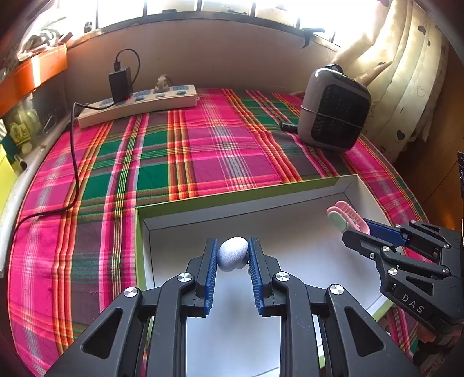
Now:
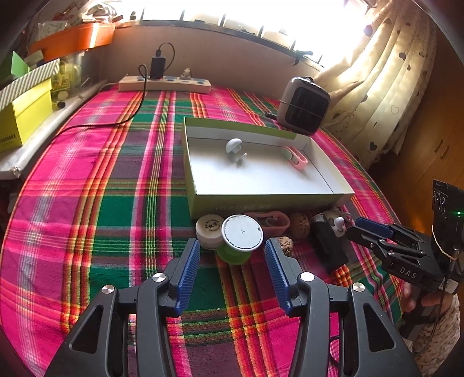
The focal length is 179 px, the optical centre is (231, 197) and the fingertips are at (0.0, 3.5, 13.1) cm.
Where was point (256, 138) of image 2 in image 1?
[278, 201]
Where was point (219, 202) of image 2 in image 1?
out of view
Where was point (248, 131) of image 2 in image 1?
[263, 196]
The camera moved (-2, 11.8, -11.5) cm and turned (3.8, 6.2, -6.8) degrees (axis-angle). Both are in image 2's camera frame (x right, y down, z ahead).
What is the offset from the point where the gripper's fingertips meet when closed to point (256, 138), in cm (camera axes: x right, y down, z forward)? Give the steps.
In image 1: (278, 201)
Lens distortion: small
Without the rotation = (278, 201) rotated by (-3.8, -6.2, 6.8) degrees = (257, 217)
Disparity in y = 217 - 138 = 79 px
Pixels from centre = 217 - 197 = 20 px
Depth = (focal length × move down - pixels from centre × move ahead) / disparity = (179 × 11.8 - 20 × (-11.5)) / 79 = (2112.2 - (-230)) / 79 = 2342.2 / 79 = 29.6 cm
Right of the camera ≈ 4.3 cm
Down from the camera ≈ -10.2 cm
Offset = (right, down, depth) - fingertips = (4.3, -10.2, 29.6) - (0.0, 3.5, 13.1) = (4.3, -13.7, 16.5) cm
Between the fingers? no
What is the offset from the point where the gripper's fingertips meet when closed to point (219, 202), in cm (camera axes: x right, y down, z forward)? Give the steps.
In image 1: out of view, so can't triangulate
Depth ≈ 15.8 cm
Right of the camera = (x - centre x) × depth / focal length = (219 - 231) × 15.8 / 179 = -1.1 cm
Down from the camera = (y - centre y) × depth / focal length = (202 - 197) × 15.8 / 179 = 0.4 cm
Offset = (right, down, depth) - fingertips = (-1.1, 0.4, 15.8) - (0.0, 3.5, 13.1) = (-1.1, -3.1, 2.7) cm
Between the fingers? no
